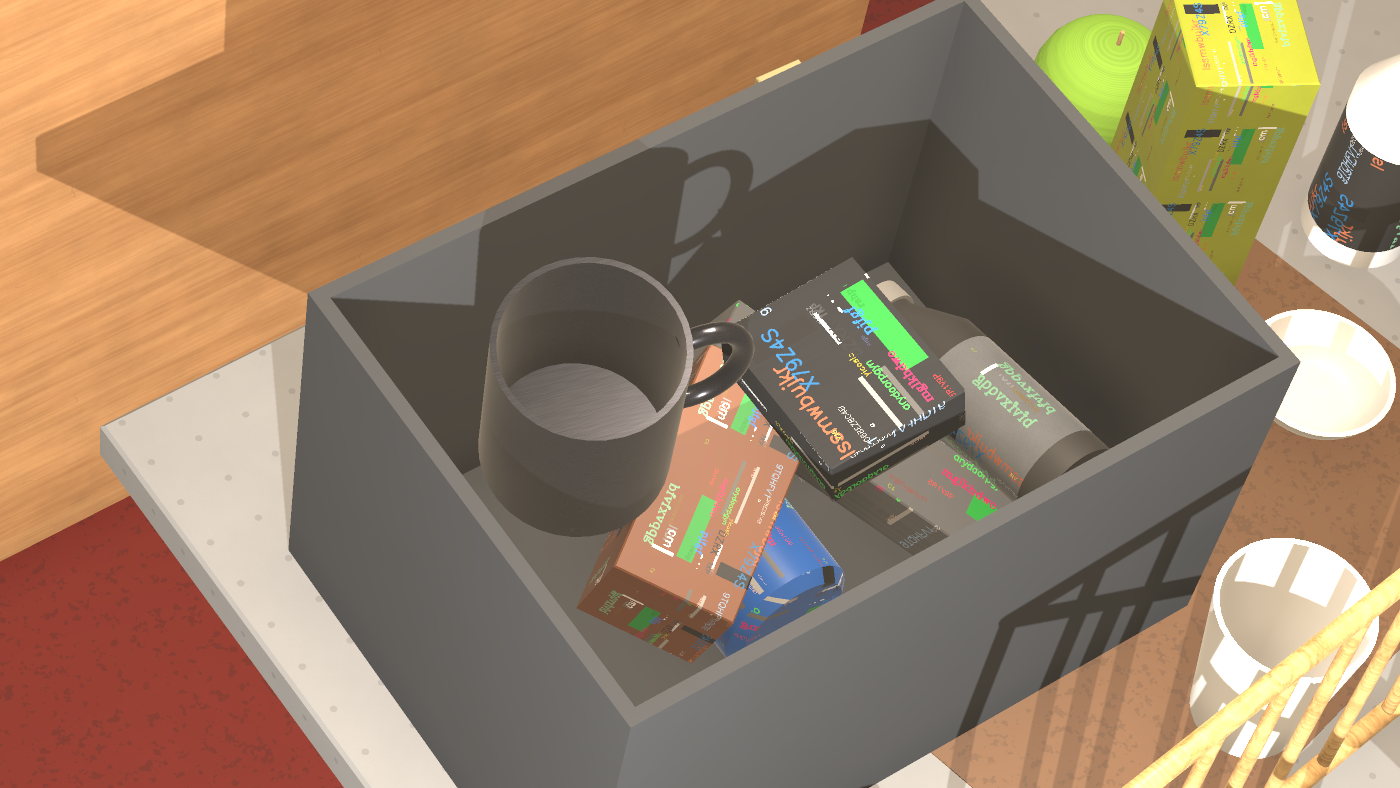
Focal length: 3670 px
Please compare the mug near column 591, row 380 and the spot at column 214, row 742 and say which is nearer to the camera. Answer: mug near column 591, row 380
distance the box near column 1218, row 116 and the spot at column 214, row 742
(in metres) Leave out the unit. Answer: 0.92
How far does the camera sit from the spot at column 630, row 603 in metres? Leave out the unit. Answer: 1.73
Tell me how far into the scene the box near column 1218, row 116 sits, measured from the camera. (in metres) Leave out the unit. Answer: 1.87
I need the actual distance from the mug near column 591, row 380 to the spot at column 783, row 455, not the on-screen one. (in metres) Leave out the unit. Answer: 0.10
